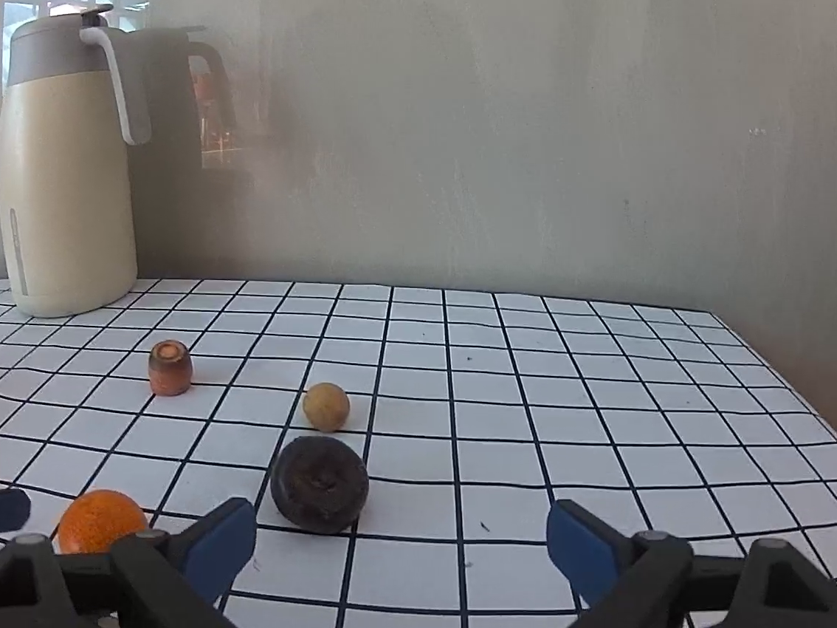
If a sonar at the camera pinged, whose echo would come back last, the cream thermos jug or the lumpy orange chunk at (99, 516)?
The cream thermos jug
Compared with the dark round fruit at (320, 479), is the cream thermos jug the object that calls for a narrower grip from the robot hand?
No
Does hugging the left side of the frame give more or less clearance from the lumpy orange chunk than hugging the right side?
Less
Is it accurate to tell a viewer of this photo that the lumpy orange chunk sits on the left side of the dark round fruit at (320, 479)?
Yes
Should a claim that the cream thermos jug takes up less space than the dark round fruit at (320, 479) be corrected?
Yes
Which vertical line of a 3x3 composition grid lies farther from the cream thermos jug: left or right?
Right
